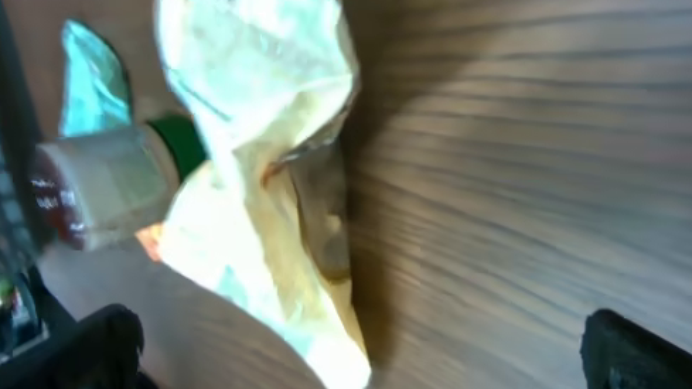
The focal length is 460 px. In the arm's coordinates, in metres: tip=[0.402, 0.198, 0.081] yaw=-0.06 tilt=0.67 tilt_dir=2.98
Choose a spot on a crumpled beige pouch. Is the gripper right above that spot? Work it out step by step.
Crumpled beige pouch: pixel (255, 67)
Spot straight below the gripper: (531, 191)
Offset right in the image ≈ -0.070 m
Offset up in the image ≈ 0.043 m
Image right, in the arm's axes = (cos(yaw), sin(yaw)) = (cos(-0.06), sin(-0.06)) = (0.998, -0.060)
Image up, in the arm's axes = (-sin(yaw), cos(yaw)) = (0.060, 0.998)
Move = offset right · image right + offset up · image up = -0.070 · (0.998, -0.060) + 0.043 · (0.060, 0.998) = (-0.067, 0.047) m
Goal = tip + move = (0.402, 0.198) + (-0.067, 0.047) = (0.335, 0.245) m
Distance to move = √((-0.067)² + 0.047²) = 0.082 m
Lined up (within 0.02 m)? 0.082 ≥ 0.02, so no
